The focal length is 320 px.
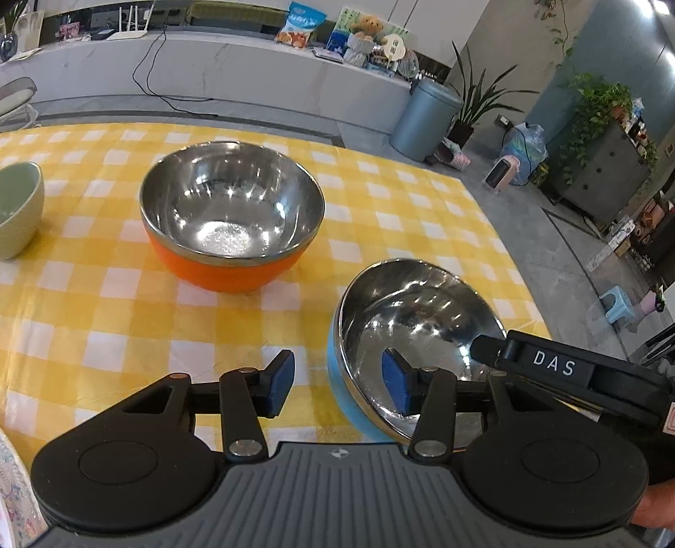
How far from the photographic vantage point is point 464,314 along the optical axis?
206 mm

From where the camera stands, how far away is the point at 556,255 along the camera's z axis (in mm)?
1522

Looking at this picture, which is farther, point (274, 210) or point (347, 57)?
point (347, 57)

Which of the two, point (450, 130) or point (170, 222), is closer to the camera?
point (170, 222)

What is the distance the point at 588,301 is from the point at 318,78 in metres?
1.890

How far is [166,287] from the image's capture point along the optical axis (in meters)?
0.216

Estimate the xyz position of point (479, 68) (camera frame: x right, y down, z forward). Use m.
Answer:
(0.897, -1.354, 1.513)

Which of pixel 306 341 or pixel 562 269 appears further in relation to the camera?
pixel 562 269

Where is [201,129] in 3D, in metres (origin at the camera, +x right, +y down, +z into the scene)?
(-0.183, -0.205, 0.360)

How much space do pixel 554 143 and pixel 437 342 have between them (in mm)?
2742

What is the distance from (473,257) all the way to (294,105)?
4.602 feet

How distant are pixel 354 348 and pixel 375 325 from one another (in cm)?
2.4

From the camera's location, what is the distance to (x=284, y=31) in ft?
4.029

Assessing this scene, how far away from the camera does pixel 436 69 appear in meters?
1.528

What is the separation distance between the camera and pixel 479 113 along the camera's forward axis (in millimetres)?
1602

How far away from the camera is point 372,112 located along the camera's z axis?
149.6 cm

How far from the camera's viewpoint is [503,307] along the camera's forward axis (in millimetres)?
340

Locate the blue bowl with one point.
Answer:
[338,380]
